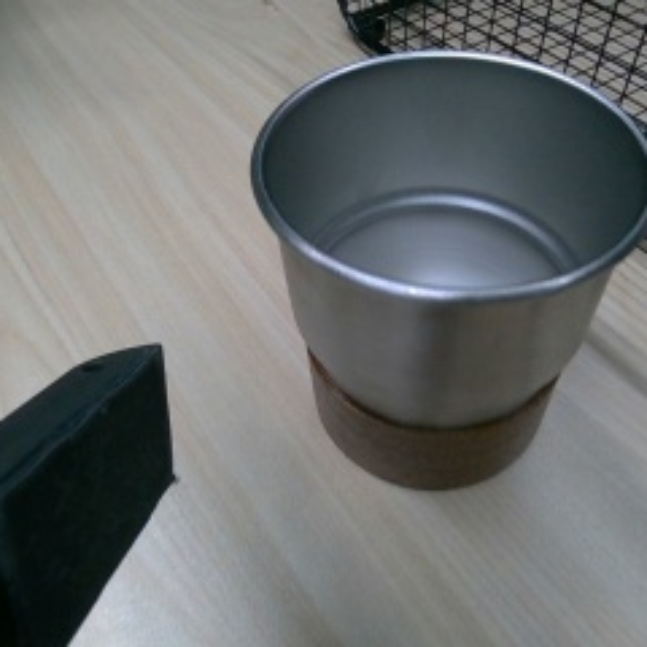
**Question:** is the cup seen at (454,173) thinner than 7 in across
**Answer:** yes

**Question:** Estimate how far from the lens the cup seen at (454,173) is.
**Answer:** Maybe 158 mm.

